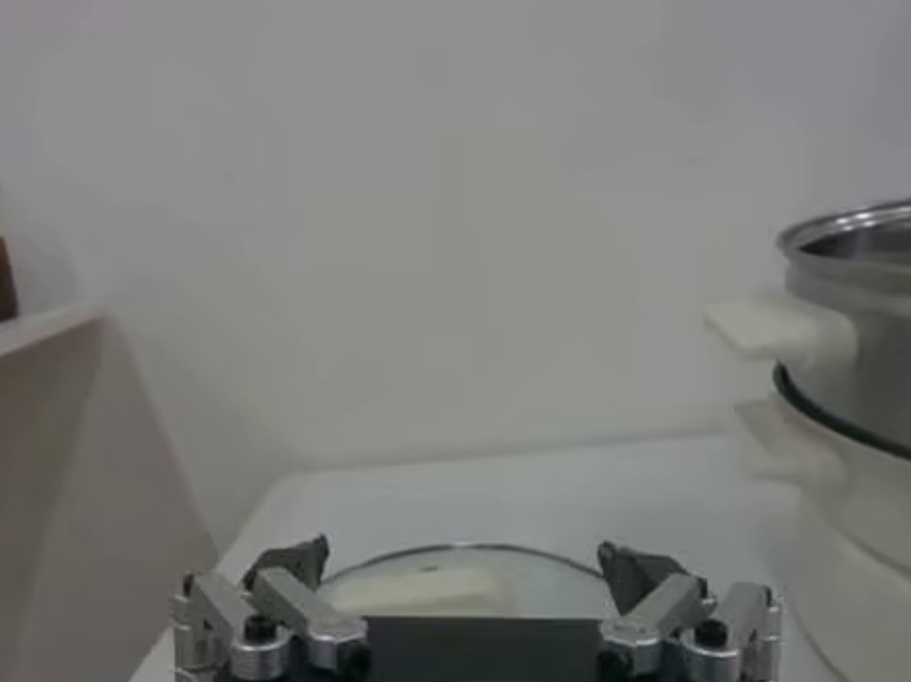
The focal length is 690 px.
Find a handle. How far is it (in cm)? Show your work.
Position in the image: (772, 327)
Edge pixels: (708, 309), (856, 352)
Size in pixels = sqrt((856 - 708)^2 + (352 - 309)^2) = 154 px
Actual size ≈ 7.2 cm
Distance from the camera = focal length * actual size / size in pixels = 690 * 7.2 / 154 = 32.3 cm
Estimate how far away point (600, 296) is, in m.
0.634
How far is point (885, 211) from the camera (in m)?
0.404
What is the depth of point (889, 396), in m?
0.267
